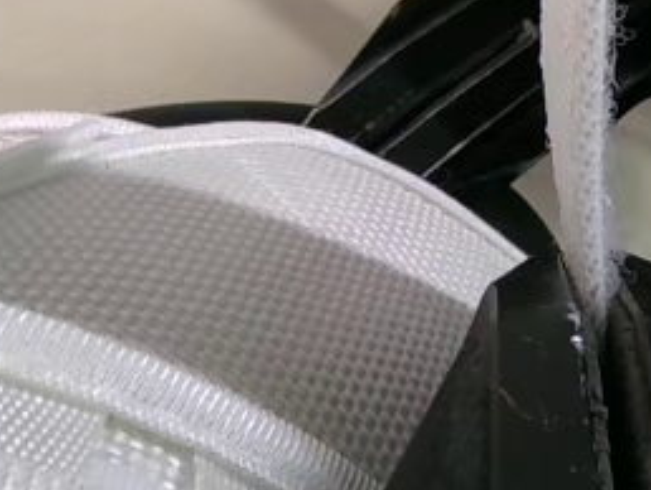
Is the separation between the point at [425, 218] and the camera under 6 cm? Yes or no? no
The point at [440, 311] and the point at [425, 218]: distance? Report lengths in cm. 1.4
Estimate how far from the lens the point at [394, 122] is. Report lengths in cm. 13.9
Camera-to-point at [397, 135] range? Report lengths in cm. 13.9
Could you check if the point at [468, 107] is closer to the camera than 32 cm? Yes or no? yes
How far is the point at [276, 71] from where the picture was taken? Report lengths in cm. 18.4
